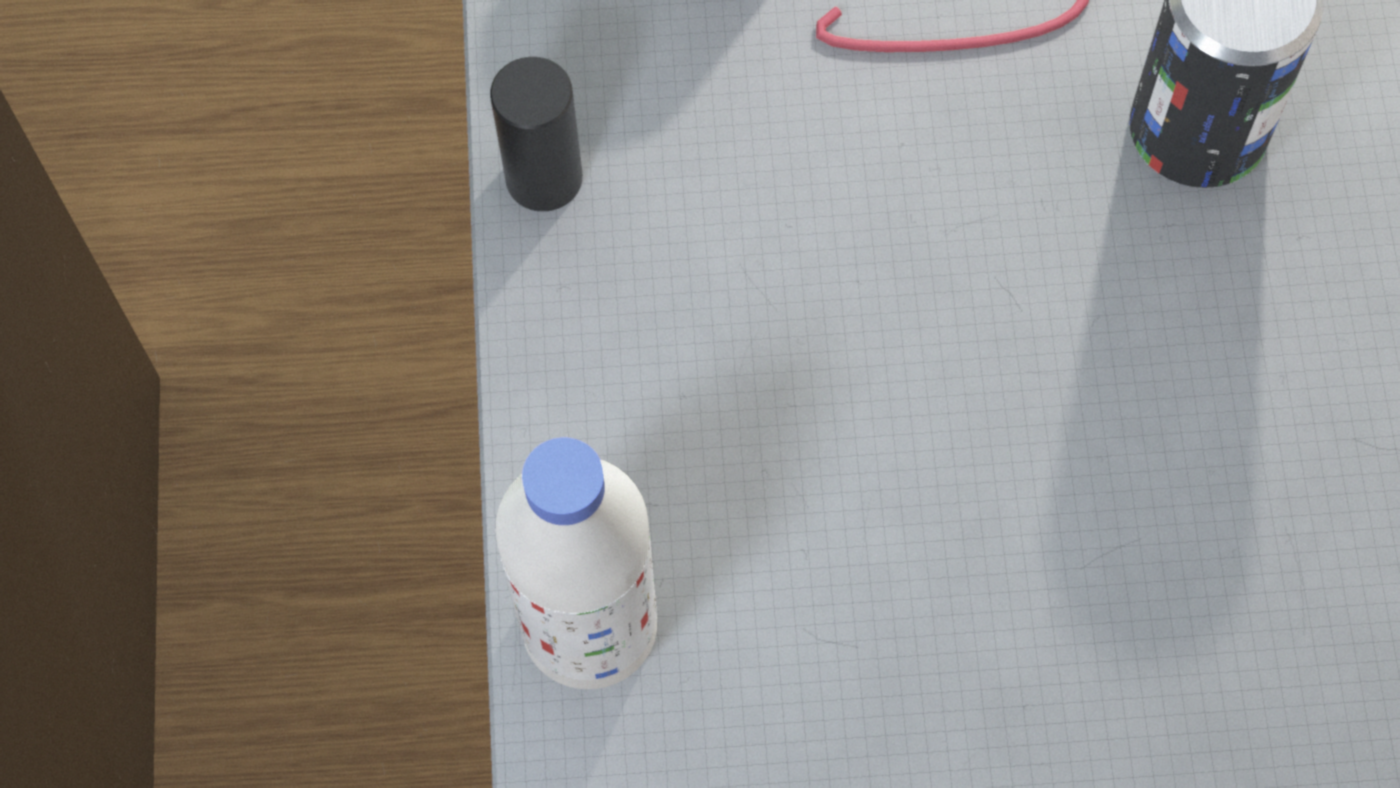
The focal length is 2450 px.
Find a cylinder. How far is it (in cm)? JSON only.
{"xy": [537, 133], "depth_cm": 107.5}
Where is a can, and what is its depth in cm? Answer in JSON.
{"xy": [1218, 85], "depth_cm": 105.6}
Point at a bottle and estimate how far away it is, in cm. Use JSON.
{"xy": [578, 565], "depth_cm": 92.7}
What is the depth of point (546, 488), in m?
0.897
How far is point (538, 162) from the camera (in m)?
1.100
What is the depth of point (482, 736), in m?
1.988
